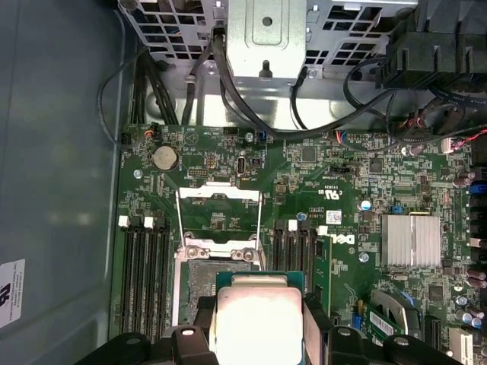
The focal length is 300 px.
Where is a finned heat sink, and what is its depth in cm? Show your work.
Pixel: (411, 239)
Endpoints: (382, 241), (440, 241)
Apparent span = 440 - 382 = 58 px
Physical span ≈ 4.7 cm
Depth = focal length * physical span / apparent span = 300 * 4.7 / 58 = 24.3 cm
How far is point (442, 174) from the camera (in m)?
0.257
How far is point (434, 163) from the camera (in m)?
0.259
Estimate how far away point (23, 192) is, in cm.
14.9
